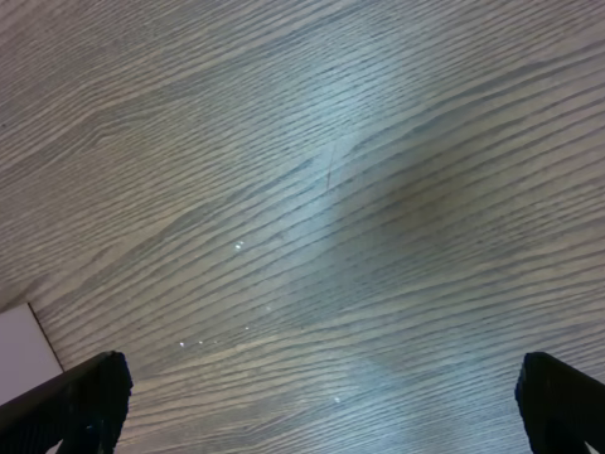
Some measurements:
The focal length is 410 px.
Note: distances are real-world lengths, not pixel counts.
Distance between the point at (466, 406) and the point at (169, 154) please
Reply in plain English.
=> Estimated: 31.3 centimeters.
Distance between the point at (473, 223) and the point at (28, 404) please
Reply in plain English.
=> Estimated: 28.6 centimeters.
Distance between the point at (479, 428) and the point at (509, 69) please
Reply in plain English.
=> Estimated: 27.6 centimeters.
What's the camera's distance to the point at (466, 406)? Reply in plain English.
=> I'd say 32.4 centimeters.
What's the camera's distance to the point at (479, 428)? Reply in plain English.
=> 32.6 centimeters from the camera.
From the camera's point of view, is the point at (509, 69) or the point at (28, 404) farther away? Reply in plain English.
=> The point at (509, 69) lies farther out.
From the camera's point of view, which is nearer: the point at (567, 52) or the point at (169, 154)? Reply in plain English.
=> The point at (567, 52) sits closer.
